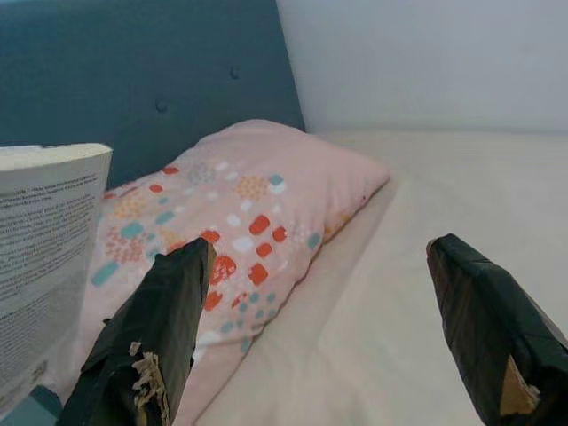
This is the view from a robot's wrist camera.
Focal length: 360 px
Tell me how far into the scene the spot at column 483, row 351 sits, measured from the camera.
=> 74 millimetres.
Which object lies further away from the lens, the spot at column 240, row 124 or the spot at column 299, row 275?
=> The spot at column 240, row 124.
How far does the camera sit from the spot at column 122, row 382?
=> 60 millimetres.
